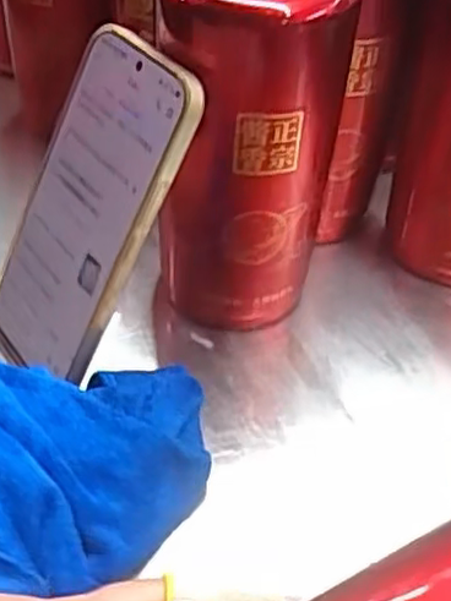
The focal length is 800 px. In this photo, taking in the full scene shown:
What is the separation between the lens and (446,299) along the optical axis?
43.8cm

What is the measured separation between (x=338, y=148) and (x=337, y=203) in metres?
0.039

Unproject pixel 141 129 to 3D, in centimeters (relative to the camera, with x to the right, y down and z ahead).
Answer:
(-3.5, -7.1, 32.7)

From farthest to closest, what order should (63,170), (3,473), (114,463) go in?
(63,170) > (114,463) > (3,473)

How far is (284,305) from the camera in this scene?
1.353 feet

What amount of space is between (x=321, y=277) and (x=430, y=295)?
60 mm

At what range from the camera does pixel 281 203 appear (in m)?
0.358

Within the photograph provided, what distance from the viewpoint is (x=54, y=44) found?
1.586ft

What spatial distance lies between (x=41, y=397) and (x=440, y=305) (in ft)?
0.725

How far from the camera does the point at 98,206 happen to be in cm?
34.1

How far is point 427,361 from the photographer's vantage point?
0.402 m

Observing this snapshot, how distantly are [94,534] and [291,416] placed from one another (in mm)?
110

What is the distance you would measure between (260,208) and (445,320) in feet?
0.436

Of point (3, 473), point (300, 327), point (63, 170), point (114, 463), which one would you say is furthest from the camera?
point (300, 327)

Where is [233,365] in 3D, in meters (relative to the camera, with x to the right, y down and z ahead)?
(0.004, 0.032, 0.395)

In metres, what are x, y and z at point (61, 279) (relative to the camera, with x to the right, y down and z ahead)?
(-0.074, -0.009, 0.360)

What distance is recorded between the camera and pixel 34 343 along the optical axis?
1.213ft

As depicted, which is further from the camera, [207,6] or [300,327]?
[300,327]

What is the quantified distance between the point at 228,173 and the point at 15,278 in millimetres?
117

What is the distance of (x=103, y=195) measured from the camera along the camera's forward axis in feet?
1.108

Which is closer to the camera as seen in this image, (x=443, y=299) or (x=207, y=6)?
(x=207, y=6)

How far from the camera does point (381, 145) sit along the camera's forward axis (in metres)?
0.439

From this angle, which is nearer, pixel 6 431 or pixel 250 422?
pixel 6 431
